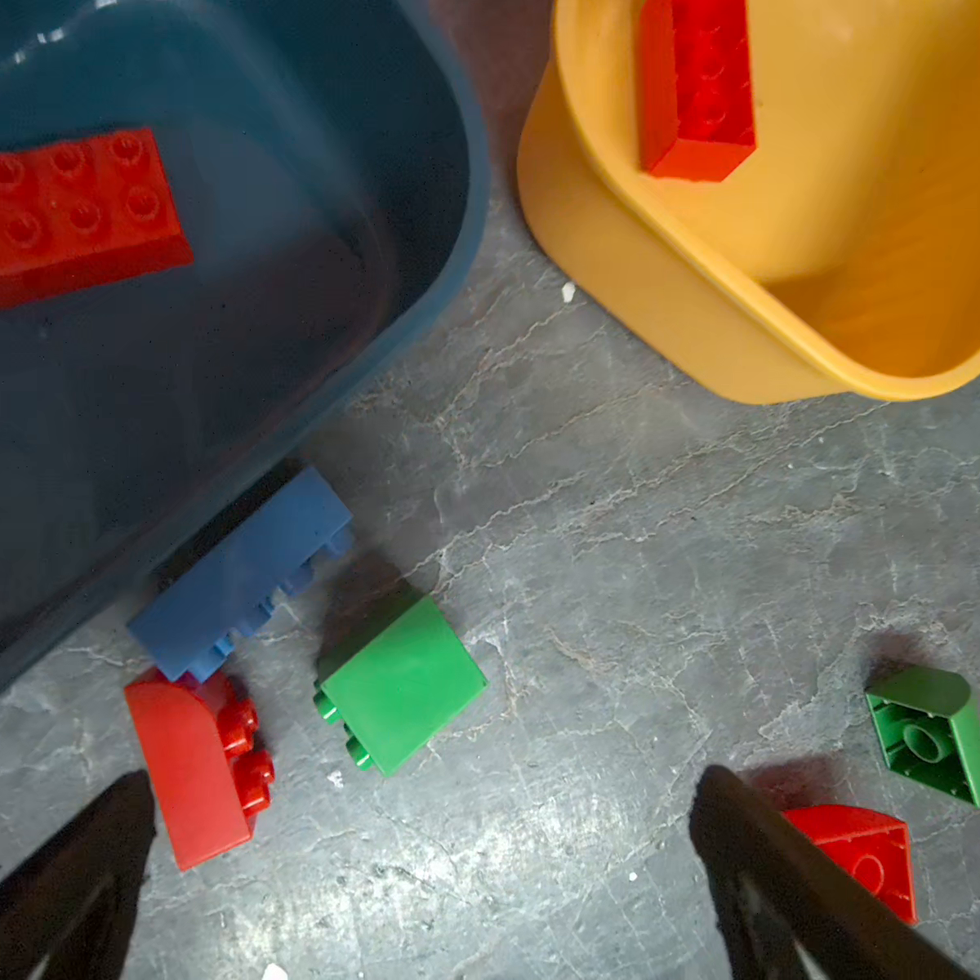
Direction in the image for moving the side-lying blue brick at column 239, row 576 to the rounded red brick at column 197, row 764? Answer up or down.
Down
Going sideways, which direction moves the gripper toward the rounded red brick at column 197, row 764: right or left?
Left
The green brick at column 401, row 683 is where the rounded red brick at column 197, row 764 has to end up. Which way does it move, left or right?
Right
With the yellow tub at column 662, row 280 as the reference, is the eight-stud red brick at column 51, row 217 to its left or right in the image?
Left
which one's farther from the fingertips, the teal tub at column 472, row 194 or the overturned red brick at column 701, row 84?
The overturned red brick
